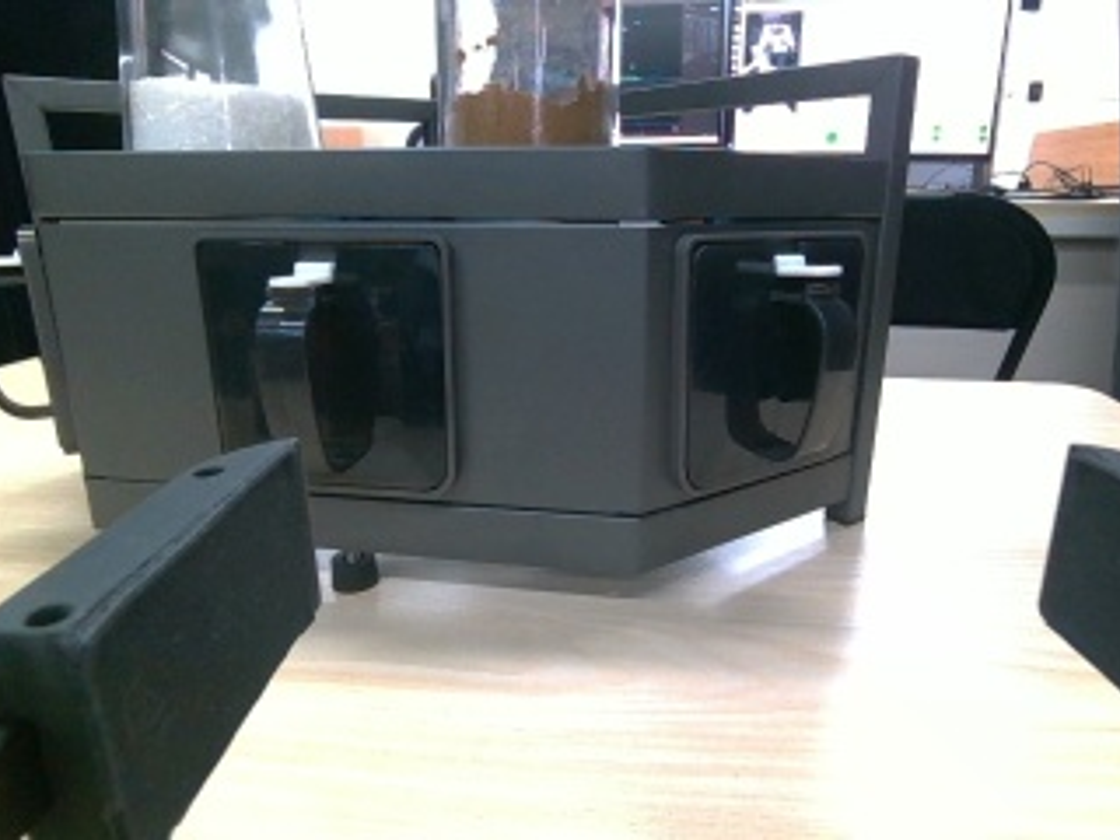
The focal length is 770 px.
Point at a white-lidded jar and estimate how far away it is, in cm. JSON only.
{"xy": [215, 64], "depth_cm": 21.0}
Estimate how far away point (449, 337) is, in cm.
18.1
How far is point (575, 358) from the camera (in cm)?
17.7
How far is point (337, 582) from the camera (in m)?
0.21
